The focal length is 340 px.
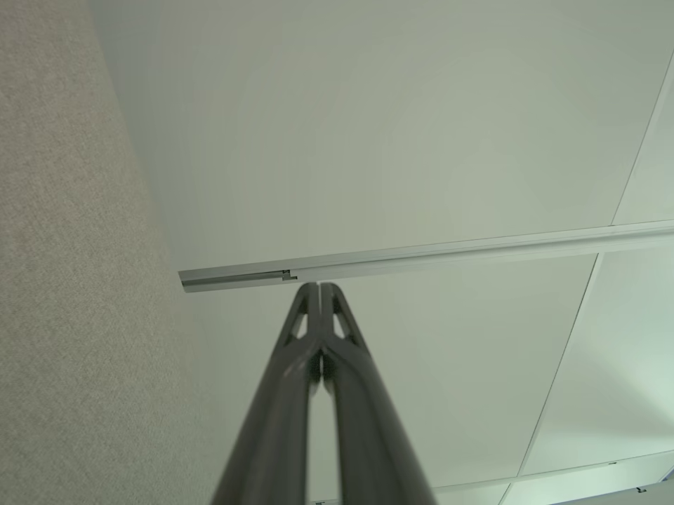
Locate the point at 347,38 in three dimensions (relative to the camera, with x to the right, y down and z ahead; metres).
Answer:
(0.018, -0.364, 0.596)

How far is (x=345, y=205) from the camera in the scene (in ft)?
2.406

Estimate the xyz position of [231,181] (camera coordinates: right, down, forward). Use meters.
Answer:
(-0.205, -0.137, 0.667)

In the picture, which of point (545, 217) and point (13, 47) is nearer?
point (13, 47)

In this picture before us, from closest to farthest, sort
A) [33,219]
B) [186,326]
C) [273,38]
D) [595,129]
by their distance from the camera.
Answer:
[33,219] → [186,326] → [273,38] → [595,129]

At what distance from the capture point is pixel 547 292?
3.086 ft

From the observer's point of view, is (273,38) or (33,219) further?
(273,38)

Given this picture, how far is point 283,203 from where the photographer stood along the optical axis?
27.82 inches

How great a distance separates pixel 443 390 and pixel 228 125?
0.885 m

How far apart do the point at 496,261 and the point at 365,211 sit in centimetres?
37.1

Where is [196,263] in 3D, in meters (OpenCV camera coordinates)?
(-0.307, 0.024, 0.740)

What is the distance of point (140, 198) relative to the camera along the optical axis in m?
0.326

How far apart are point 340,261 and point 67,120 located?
1.980 ft

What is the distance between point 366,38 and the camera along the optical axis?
60.2 centimetres

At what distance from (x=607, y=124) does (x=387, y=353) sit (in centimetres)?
73.7

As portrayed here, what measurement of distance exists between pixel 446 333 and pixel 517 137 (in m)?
0.521

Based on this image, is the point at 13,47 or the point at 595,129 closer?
the point at 13,47

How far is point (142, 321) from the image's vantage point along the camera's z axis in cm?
29.1

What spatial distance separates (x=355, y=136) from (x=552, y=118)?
413mm

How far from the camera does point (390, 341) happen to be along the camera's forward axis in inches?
36.73

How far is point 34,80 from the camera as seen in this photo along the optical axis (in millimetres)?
200

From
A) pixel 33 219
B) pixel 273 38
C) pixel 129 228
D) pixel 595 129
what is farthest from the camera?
pixel 595 129

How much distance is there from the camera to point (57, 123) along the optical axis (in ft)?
0.711
